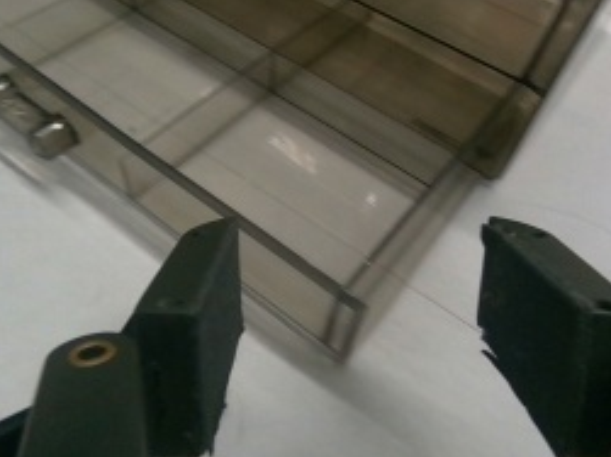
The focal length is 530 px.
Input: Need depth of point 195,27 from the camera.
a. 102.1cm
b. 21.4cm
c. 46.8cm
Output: b
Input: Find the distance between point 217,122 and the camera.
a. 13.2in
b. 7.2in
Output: b
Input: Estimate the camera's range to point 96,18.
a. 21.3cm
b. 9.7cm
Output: a
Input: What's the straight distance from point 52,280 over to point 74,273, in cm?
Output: 0.6cm
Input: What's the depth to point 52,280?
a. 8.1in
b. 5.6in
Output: b
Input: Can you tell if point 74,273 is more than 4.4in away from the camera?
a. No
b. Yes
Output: b
